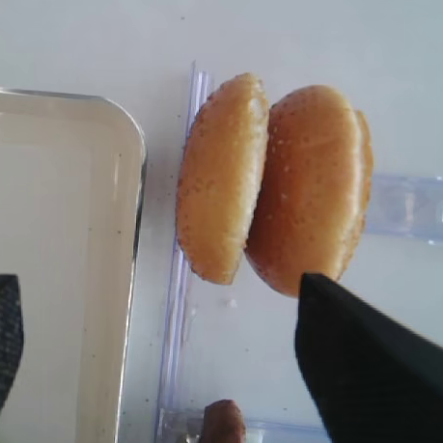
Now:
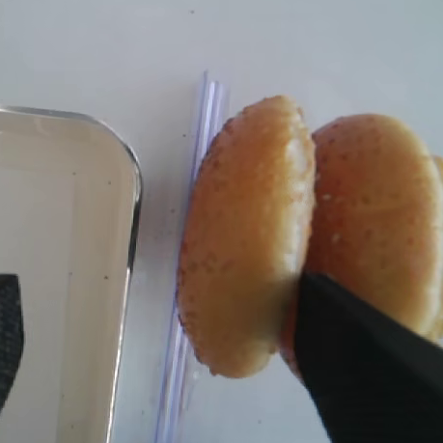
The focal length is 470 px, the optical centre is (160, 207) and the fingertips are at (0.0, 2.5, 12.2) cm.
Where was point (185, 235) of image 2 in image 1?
[181, 175]
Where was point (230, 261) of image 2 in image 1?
[212, 181]
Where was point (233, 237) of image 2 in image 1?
[213, 165]
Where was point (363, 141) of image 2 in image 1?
[306, 101]
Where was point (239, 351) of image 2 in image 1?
[220, 247]
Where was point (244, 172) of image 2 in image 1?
[220, 121]
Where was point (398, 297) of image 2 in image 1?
[328, 202]
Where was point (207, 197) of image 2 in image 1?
[196, 142]
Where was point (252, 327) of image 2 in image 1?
[229, 227]
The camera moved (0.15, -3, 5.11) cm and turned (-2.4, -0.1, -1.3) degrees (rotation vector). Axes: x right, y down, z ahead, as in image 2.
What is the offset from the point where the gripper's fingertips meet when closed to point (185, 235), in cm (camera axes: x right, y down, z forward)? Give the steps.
Same point in image 1: (181, 175)
Lens distortion: small
With the camera's turn undone = (181, 175) rotated by (2.4, 0.1, 1.3) degrees = (183, 156)
Parallax in y = 156 - 235 = -79 px
Pixels from centre = 156 - 207 = -51 px
Depth = (focal length * move down - pixels from centre * move ahead) / parallax = (470 * (-3) - (-51) * 5.11) / (-79) = (-1410 - (-260.61)) / (-79) = -1149.39 / (-79) = 14.5 cm
Right of the camera = (x - centre x) * depth / focal length = (185 - 160) * 14.5 / 470 = 0.8 cm
Down from the camera = (y - centre y) * depth / focal length = (235 - 207) * 14.5 / 470 = 0.9 cm
Offset = (right, down, depth) - fingertips = (0.8, 0.9, 14.5) - (0.0, 2.5, 12.2) = (0.8, -1.6, 2.3) cm
Is that point where the fingertips would close? no
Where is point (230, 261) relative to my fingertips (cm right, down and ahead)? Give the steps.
Same point in image 1: (212, 181)
Lens distortion: small
With the camera's turn undone = (212, 181) rotated by (2.4, 0.1, 1.3) degrees = (214, 162)
Parallax in y = 162 - 261 = -99 px
Pixels from centre = 162 - 207 = -45 px
Depth = (focal length * move down - pixels from centre * move ahead) / parallax = (470 * (-3) - (-45) * 5.11) / (-99) = (-1410 - (-229.95)) / (-99) = -1180.05 / (-99) = 11.9 cm
Right of the camera = (x - centre x) * depth / focal length = (230 - 160) * 11.9 / 470 = 1.8 cm
Down from the camera = (y - centre y) * depth / focal length = (261 - 207) * 11.9 / 470 = 1.4 cm
Offset = (right, down, depth) - fingertips = (1.8, 1.4, 11.9) - (0.0, 2.5, 12.2) = (1.8, -1.1, -0.3) cm
Is that point where the fingertips would close? maybe
